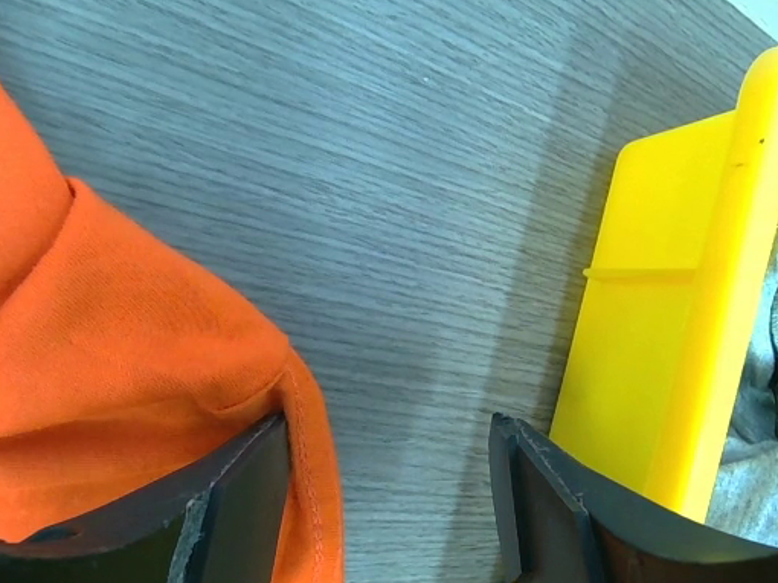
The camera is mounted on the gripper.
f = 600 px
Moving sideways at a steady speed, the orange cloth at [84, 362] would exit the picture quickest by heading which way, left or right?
left

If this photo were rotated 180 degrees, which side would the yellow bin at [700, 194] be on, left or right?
left

